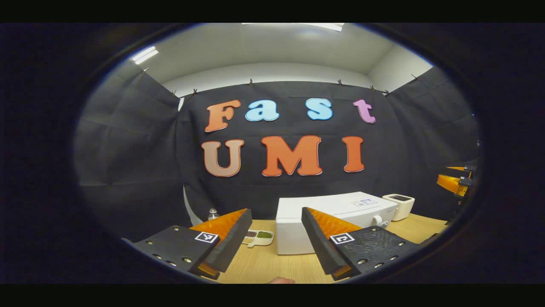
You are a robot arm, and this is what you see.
Operator: how much further back is point <293, 109> compared to point <326, 233>
(A) 85.5 cm
(B) 59.5 cm
(C) 41.4 cm
Robot: (A)
Operator: Work out how far point <162, 186> is from the camera's viewpoint.
(A) 44.2 cm
(B) 114.0 cm
(C) 71.0 cm
(D) 27.5 cm
Robot: (C)
Operator: distance from camera to point <227, 88>?
(A) 220.2 cm
(B) 111.3 cm
Robot: (B)
Operator: Give me the direct distance from point <219, 79> to point <162, 186>.
(A) 260.6 cm
(B) 146.9 cm
Robot: (B)
